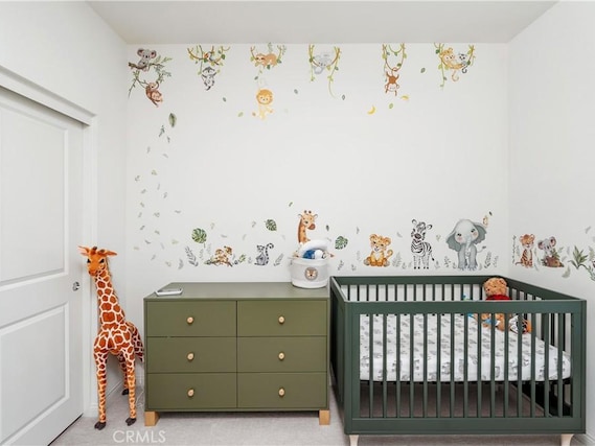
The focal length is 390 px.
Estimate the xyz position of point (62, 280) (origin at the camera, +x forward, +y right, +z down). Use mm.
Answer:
(2219, -1303, 319)

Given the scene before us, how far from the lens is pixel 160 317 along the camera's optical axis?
2.28 m

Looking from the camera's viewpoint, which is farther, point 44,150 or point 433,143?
point 433,143

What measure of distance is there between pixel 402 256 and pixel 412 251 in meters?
0.09

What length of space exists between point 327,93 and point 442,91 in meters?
0.83

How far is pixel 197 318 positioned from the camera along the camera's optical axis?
2283 mm

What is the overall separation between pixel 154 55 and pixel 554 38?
262 centimetres

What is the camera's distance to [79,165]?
2.38 metres

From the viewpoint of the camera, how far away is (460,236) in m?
2.82

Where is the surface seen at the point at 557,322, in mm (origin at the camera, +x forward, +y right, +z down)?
(2011, 1367, 521)

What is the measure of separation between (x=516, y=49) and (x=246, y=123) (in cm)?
196

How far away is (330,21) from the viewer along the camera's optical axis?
2.49 m

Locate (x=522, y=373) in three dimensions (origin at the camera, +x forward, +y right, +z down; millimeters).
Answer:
(2001, 1170, 783)

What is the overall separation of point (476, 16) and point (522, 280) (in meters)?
1.77

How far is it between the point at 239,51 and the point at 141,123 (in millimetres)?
876

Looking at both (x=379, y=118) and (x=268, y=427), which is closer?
(x=268, y=427)

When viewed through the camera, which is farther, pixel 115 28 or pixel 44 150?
pixel 115 28

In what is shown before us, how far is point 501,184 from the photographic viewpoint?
2.81 meters

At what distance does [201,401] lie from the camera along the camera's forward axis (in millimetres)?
2294

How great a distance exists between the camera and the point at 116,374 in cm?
274

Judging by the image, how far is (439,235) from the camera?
282 centimetres
